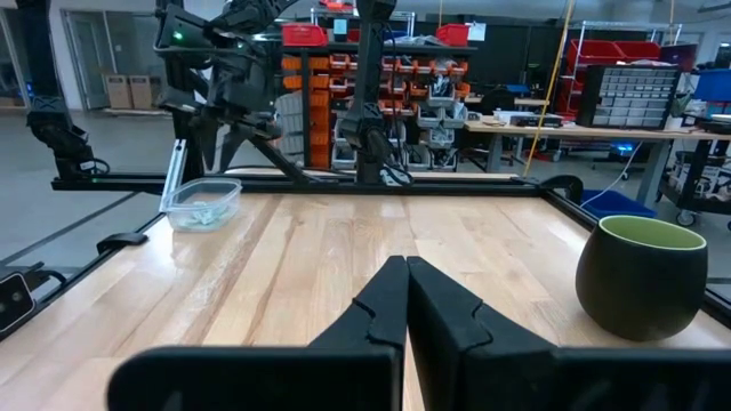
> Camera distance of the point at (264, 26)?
approx. 0.57 m
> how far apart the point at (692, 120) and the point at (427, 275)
approx. 3.18 m
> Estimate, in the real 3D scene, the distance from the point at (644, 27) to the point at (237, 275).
approx. 4.92 m
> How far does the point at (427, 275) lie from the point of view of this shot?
approx. 0.09 m
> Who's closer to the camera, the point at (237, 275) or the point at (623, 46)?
the point at (237, 275)
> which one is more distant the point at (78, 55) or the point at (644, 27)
the point at (78, 55)
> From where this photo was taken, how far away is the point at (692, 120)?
approx. 2.38 m
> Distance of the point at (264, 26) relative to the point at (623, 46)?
approx. 3.97 m
